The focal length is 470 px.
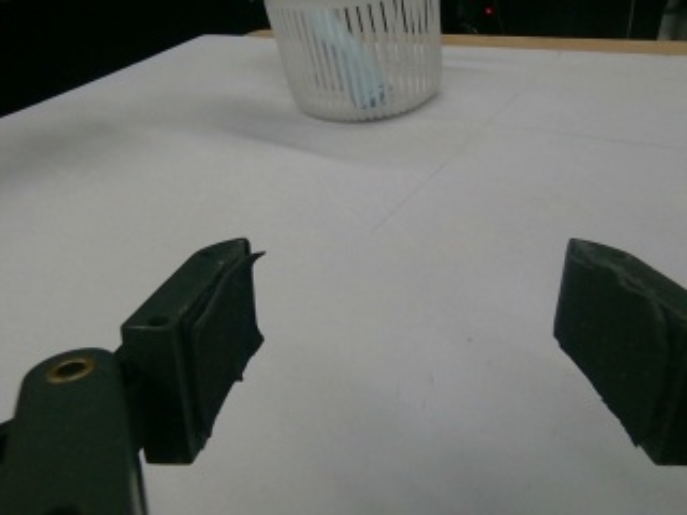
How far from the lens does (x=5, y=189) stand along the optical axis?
368 mm

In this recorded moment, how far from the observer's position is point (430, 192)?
25.7 centimetres

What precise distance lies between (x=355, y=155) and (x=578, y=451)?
0.221 metres

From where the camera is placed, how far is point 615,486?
127 millimetres

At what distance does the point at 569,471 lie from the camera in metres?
0.133

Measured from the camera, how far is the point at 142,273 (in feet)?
0.816

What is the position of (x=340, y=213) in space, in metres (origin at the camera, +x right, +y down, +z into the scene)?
(-0.001, -0.024, 0.257)

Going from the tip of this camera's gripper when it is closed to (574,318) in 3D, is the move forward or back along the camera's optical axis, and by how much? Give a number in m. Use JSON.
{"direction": "back", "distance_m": 0.020}

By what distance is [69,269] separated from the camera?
0.265m

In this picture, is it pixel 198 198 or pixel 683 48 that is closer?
pixel 198 198

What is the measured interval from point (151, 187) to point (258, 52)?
293 millimetres

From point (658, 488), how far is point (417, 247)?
13.1cm

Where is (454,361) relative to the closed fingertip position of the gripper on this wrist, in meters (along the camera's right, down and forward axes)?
(0.026, 0.032, 0.058)

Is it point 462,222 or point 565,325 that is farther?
point 462,222

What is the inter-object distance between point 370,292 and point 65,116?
1.423ft

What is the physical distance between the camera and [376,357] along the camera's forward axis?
0.582 ft

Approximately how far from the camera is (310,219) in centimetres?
25.8

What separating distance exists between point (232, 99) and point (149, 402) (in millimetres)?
409

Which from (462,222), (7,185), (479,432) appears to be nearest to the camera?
(479,432)

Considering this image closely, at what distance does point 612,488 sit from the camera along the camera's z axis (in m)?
0.127

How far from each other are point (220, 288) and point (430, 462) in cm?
9.7

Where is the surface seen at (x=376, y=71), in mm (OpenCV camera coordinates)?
(23, -127, 318)

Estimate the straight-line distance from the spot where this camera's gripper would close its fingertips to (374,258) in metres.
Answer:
0.111

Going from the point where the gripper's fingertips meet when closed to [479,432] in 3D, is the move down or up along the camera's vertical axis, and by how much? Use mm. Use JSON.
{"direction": "down", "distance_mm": 50}

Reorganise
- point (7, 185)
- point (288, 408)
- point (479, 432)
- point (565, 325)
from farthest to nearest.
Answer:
point (7, 185) → point (288, 408) → point (479, 432) → point (565, 325)

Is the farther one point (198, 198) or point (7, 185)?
point (7, 185)

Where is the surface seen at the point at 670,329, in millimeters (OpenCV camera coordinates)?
(50, 11, 68)
